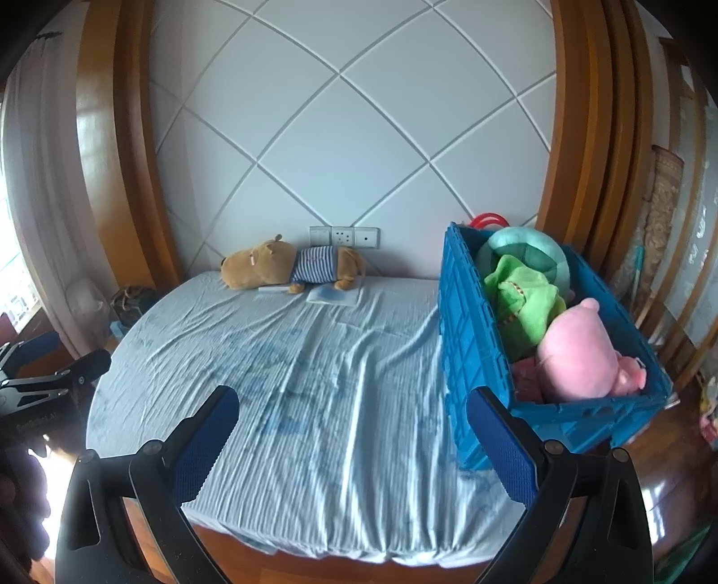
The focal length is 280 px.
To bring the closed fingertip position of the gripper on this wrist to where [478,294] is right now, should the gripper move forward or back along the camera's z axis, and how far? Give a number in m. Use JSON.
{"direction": "forward", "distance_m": 0.312}

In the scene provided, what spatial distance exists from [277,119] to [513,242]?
32.64 inches

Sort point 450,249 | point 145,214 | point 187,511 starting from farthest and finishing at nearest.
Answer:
point 145,214, point 450,249, point 187,511

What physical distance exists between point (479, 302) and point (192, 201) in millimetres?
1102

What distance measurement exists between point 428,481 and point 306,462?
0.252 meters

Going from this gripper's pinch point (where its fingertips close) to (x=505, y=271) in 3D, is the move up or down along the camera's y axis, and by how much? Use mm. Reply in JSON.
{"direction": "up", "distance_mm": 103}

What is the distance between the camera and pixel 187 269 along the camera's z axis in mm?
1152

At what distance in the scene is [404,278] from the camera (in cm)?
103.9

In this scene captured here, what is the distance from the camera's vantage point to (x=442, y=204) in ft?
2.983

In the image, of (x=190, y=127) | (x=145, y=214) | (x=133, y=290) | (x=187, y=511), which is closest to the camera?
(x=187, y=511)

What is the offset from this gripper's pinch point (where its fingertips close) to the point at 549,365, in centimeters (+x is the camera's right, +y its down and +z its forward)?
(28.4, 4.9, 19.3)

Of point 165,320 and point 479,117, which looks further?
point 165,320

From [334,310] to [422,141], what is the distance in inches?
25.09

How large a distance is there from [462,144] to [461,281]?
58.2 cm

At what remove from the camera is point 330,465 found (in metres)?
0.496

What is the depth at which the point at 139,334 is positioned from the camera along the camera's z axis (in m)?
0.782

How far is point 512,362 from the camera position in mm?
414

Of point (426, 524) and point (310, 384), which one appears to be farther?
point (310, 384)

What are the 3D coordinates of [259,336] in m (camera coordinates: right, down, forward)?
(-0.281, 0.090, 0.796)

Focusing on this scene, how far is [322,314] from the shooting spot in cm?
87.3

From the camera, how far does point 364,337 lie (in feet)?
2.604

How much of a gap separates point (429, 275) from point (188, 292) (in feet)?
3.228

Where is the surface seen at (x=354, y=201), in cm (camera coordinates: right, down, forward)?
(0.4, -37.2, 93.4)

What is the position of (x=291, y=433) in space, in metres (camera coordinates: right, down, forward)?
(-0.136, 0.280, 0.553)

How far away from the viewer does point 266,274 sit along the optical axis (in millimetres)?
910

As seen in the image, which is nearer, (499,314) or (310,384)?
(499,314)

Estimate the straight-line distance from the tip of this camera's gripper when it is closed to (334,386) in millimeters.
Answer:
553
